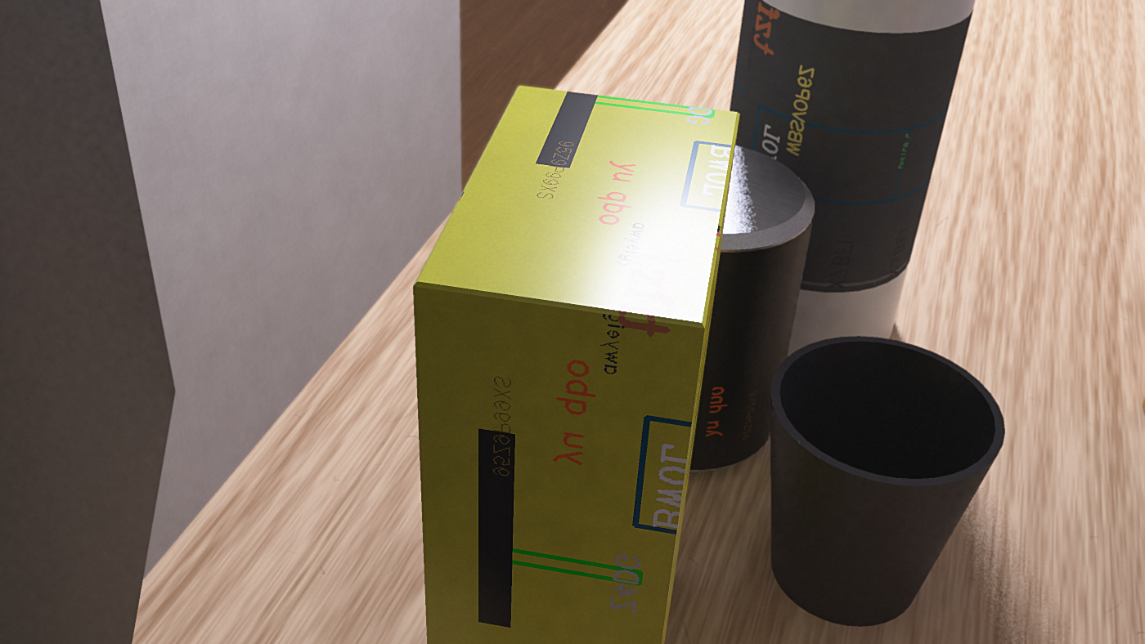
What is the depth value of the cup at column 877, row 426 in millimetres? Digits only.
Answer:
428
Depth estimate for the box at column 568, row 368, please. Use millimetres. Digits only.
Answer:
254
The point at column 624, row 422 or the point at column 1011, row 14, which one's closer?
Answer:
point at column 624, row 422
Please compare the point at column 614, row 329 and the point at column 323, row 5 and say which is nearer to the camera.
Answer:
point at column 614, row 329
